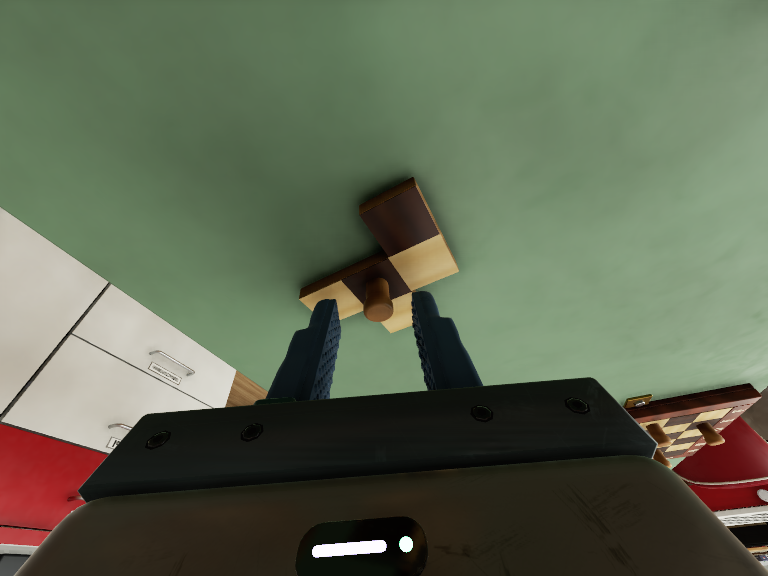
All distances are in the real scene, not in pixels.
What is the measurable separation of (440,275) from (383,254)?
3.5 cm

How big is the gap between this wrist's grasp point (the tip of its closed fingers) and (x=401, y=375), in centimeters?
12.4

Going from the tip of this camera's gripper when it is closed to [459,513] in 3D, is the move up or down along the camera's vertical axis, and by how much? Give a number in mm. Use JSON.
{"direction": "down", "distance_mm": 23}

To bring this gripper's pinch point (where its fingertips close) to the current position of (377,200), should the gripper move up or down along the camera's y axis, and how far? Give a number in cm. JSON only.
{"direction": "up", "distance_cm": 5.3}

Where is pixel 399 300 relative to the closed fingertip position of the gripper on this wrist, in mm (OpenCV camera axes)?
(14, -5, 23)

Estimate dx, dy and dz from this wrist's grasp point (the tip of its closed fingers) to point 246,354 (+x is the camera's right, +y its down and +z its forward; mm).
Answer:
(-99, 37, 69)

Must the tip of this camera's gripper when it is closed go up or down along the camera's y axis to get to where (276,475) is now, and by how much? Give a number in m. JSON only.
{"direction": "down", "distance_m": 0.023}

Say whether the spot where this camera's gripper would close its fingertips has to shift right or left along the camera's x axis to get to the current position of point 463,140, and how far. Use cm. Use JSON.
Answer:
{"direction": "right", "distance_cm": 3.8}

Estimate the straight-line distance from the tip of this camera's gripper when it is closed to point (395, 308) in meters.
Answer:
0.030

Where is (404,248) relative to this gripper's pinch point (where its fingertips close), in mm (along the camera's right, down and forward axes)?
(15, -33, -5)

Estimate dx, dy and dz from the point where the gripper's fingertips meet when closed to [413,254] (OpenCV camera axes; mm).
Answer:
(20, -30, -2)

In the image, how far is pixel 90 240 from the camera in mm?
155

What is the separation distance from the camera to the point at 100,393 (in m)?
0.870

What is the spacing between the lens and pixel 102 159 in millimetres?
128

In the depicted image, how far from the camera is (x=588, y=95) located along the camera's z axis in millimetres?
121

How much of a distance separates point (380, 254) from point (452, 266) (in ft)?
0.131

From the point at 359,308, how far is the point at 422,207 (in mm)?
76

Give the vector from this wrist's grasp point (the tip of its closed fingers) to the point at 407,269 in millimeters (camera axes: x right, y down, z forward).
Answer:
(17, -23, 5)

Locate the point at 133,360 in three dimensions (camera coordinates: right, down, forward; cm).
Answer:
(-79.4, 23.0, 97.9)

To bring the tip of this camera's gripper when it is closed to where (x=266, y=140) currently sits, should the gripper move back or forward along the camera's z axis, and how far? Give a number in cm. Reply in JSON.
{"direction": "back", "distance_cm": 3.7}
